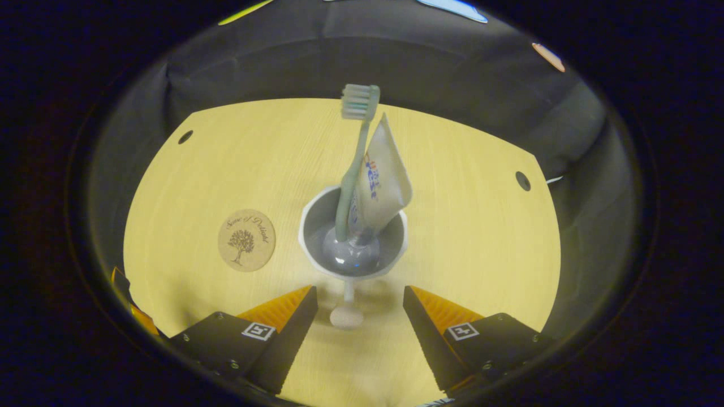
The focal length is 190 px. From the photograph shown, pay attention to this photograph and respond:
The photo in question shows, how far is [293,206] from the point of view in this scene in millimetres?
223

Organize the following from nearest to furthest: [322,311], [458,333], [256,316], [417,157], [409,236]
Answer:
[458,333]
[256,316]
[322,311]
[409,236]
[417,157]

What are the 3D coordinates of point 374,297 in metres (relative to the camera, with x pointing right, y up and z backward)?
(0.013, -0.115, -0.184)

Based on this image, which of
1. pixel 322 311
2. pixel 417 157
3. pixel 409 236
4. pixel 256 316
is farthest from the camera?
pixel 417 157

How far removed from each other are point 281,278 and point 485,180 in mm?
356

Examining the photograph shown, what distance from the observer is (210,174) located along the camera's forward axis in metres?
0.231

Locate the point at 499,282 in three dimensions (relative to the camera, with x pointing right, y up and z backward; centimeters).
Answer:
(20.3, -12.5, -19.0)

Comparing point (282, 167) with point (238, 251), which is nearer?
point (238, 251)

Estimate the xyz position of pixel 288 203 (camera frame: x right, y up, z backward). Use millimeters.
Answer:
(-97, 8, -225)

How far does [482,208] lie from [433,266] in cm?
13.4

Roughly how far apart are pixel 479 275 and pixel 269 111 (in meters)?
0.519

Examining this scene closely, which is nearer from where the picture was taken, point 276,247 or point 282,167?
point 276,247

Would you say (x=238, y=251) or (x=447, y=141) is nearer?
(x=238, y=251)

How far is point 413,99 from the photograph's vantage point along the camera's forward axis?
0.362 m

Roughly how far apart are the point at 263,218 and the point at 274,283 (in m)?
0.095

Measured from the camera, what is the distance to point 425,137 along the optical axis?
0.961ft

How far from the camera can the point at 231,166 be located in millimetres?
241

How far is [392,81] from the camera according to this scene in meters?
0.323

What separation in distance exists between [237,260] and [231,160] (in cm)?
19.5

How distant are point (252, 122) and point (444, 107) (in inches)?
17.92

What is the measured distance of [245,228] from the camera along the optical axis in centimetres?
20.3

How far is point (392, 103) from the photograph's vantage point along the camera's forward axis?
1.267ft

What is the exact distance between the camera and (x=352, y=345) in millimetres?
155
